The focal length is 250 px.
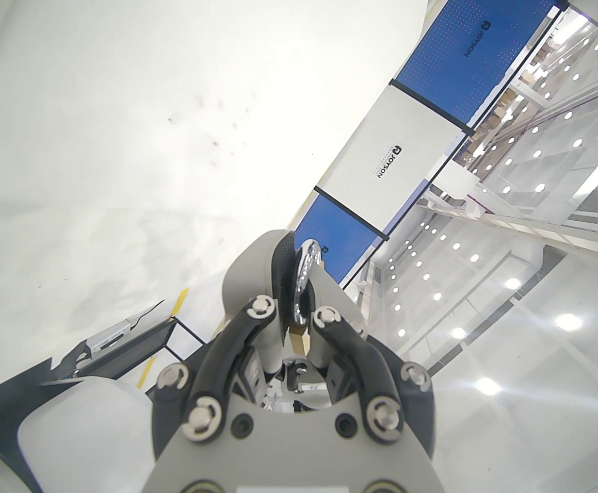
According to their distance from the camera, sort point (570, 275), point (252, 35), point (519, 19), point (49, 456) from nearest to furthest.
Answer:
point (252, 35)
point (49, 456)
point (519, 19)
point (570, 275)

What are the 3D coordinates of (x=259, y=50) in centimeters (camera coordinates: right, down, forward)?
(-3.0, -14.9, 18.6)

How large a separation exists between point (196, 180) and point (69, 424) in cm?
43.0

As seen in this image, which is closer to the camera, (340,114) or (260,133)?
(260,133)

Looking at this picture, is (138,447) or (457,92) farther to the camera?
(457,92)

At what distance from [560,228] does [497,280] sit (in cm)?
274.1

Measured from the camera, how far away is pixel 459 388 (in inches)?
305.45

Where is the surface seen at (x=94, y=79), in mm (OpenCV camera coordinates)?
(-100, -82, 115)

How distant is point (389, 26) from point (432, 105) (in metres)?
2.890

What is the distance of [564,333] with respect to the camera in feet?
20.345

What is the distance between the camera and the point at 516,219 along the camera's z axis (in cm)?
824.2

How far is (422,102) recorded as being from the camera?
2637 mm

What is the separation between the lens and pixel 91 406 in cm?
36.9

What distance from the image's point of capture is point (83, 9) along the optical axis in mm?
92

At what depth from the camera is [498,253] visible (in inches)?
350.92

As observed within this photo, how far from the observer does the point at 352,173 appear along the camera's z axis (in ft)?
9.974

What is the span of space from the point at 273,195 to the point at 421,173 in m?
2.846

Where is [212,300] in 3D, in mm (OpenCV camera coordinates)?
(-1075, 678, 3047)

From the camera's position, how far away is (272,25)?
179 mm

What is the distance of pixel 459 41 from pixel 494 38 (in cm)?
32.6

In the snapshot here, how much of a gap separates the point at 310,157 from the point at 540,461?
30.985 ft

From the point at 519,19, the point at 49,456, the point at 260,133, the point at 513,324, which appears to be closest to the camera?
the point at 260,133

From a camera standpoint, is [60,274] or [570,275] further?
[570,275]
